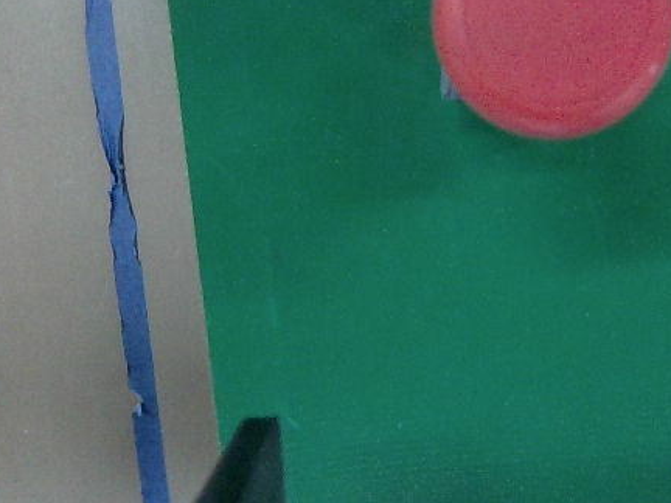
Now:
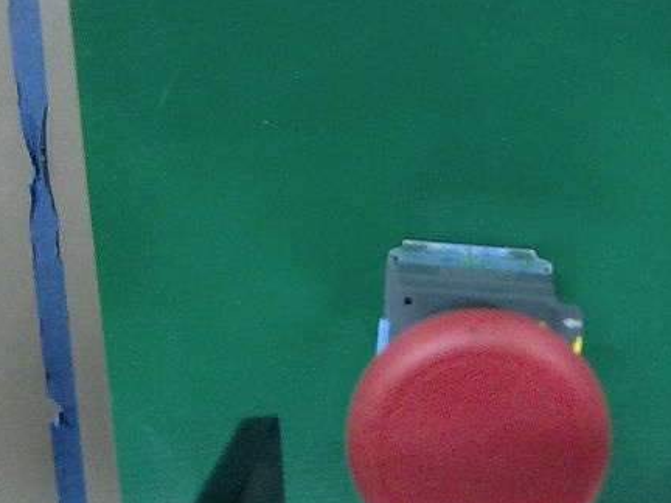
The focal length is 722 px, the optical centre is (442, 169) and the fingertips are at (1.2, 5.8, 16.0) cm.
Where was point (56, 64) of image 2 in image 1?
[132, 78]
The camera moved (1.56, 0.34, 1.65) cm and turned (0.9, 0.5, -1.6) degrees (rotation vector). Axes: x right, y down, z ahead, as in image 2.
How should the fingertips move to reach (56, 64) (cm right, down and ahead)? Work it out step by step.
Match in image 1: (132, 78)
Lens distortion: small
Without the rotation = (132, 78) rotated by (-0.9, -0.5, 1.6) degrees = (128, 80)
Disparity in x = 128 − 56 = 72 px
Pixels from centre = 128 − 442 = -314 px
Depth = (focal length × move right − pixels from centre × move ahead) / disparity = (722 × 1.56 − (-314) × 1.65) / 72 = (1126.32 − (-518.1)) / 72 = 1644.42 / 72 = 22.8 cm
Right of the camera = (x − centre x) × depth / focal length = (56 − 442) × 22.8 / 722 = -12.2 cm
Down from the camera = (y − centre y) × depth / focal length = (64 − 169) × 22.8 / 722 = -3.3 cm
Offset = (right, down, depth) − fingertips = (-12.2, -3.3, 22.8) − (1.2, 5.8, 16.0) = (-13.4, -9.1, 6.8) cm
Between the fingers? no
